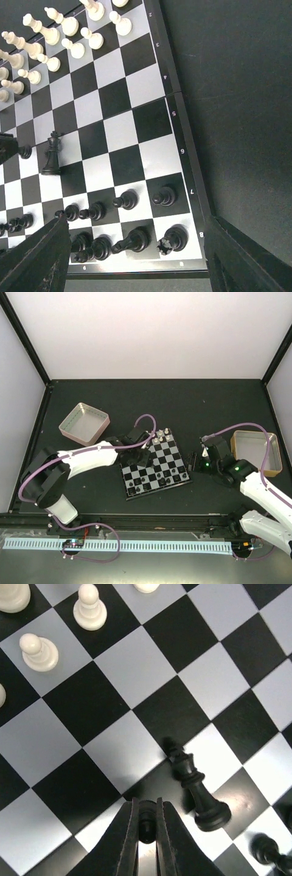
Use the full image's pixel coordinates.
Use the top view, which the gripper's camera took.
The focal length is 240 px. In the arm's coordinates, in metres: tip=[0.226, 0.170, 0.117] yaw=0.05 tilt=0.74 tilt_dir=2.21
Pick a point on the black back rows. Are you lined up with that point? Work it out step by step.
Black back rows: at (137, 240)
Going straight down, the gripper lands at: (194, 206)
Gap right in the image ~ -0.043 m
Gap up in the image ~ -0.028 m
Image right, in the arm's axes = (cos(yaw), sin(yaw)) = (cos(0.05), sin(0.05)) = (0.999, 0.050)
Image up, in the arm's axes = (-sin(yaw), cos(yaw)) = (-0.050, 0.999)
Move = gap right * image right + gap up * image up = -0.043 * (0.999, 0.050) + (-0.028) * (-0.050, 0.999) = (-0.042, -0.030) m
New position = tip + move = (0.226, 0.170) + (-0.042, -0.030) = (0.184, 0.140) m
Distance to move = sqrt((-0.042)**2 + (-0.030)**2) = 0.052 m
Lined up (within 0.02 m)? 0.052 >= 0.02, so no
